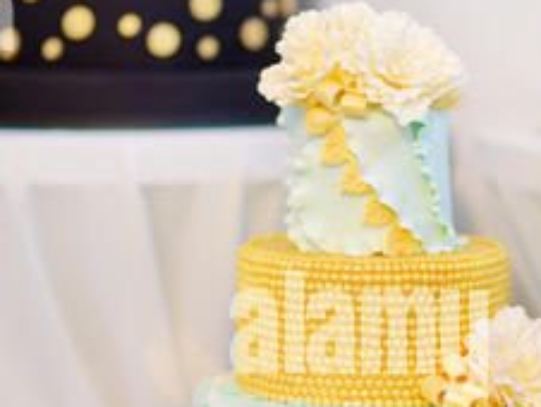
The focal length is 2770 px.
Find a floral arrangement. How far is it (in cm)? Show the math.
Location: (365, 63)
Endpoints: (278, 51), (463, 73)
Apparent span = sqrt((463 - 278)^2 + (73 - 51)^2) = 186 px
Physical span: about 10.7 cm
Distance from the camera = focal length * physical span / apparent span = 2770 * 10.7 / 186 = 159.3 cm
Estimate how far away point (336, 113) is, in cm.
161.0
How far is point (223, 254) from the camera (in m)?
1.886
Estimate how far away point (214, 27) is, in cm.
191.5
